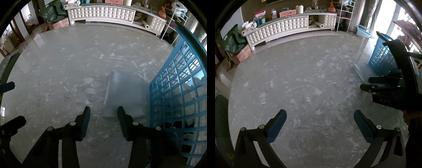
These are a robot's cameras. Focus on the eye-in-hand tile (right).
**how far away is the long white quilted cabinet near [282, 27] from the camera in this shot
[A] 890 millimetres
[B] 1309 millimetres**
[A]

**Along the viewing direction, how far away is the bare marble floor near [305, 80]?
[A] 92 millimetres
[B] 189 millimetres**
[B]

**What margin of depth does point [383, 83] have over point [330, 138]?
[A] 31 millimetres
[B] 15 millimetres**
[A]

